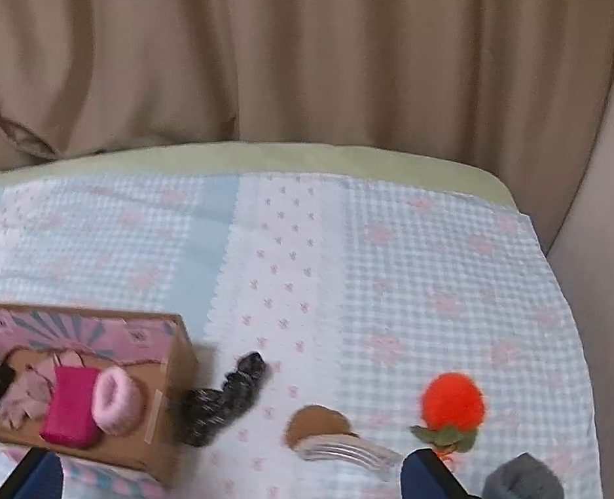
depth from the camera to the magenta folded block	35.9 centimeters.
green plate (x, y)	Not in view.
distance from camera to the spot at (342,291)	54.1 centimeters.
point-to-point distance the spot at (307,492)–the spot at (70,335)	34.2 centimeters.
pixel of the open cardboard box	(162,415)
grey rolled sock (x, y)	(522,488)
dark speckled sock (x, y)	(224,399)
